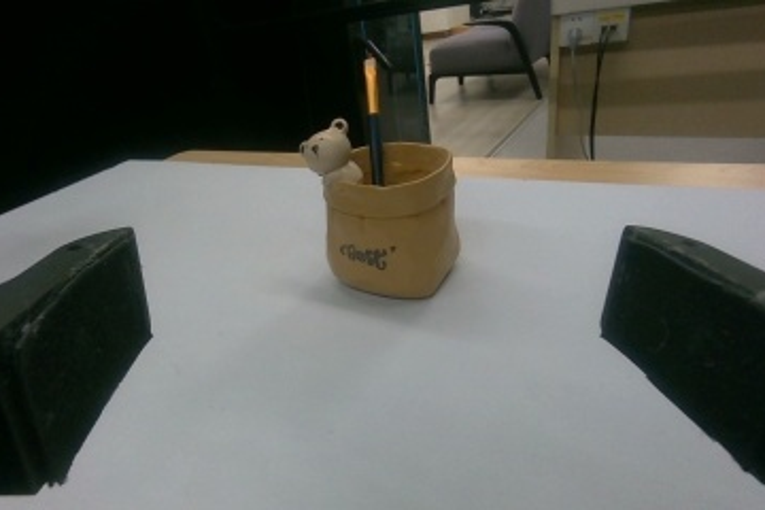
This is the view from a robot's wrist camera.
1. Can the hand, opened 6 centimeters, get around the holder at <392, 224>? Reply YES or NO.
NO
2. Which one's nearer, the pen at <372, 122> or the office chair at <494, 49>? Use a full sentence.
In the depth comparison of the pen at <372, 122> and the office chair at <494, 49>, the closer one is the pen.
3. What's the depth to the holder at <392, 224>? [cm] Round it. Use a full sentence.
From the viewpoint of this photo, the holder at <392, 224> is 26 centimeters away.
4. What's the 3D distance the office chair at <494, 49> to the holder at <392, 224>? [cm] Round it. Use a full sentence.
distance from the office chair at <494, 49> to the holder at <392, 224> is roughly 335 centimeters
